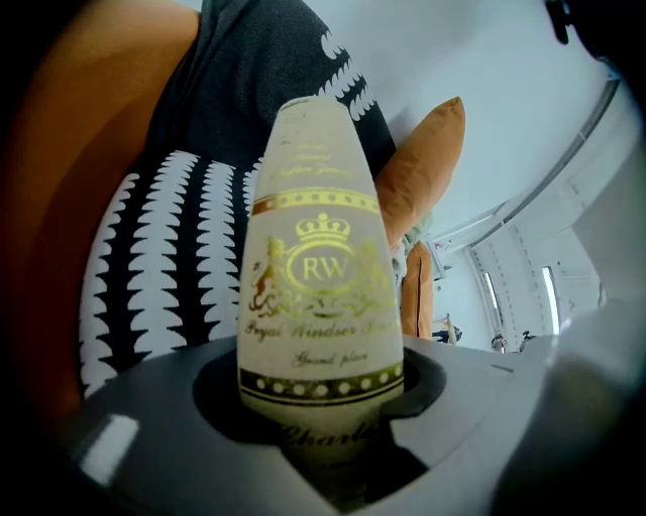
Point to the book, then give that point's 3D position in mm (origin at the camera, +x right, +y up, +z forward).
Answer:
(321,282), at (0, -11, 62)

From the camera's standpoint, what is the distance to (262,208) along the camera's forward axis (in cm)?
7.5

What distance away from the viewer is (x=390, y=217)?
1.024 ft

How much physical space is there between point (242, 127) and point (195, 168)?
99mm

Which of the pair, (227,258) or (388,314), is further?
(227,258)

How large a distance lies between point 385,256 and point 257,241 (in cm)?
6.3

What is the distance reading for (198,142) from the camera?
165 mm

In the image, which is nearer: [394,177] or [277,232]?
[277,232]

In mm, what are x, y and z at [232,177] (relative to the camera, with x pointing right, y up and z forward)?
(-151, 132, 222)

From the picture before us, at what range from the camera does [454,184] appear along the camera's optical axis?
2.167ft

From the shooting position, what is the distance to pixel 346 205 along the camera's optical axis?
7.4 cm

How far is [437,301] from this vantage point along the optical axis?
4716 mm

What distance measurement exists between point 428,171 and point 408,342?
343 millimetres

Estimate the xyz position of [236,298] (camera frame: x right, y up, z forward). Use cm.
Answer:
(-8.9, -4.6, 14.5)

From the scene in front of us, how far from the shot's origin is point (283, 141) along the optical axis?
0.301 ft

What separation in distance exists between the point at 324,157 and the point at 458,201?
4.269 feet

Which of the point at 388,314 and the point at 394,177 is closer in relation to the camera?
the point at 388,314

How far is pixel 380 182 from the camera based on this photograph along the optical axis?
1.104ft
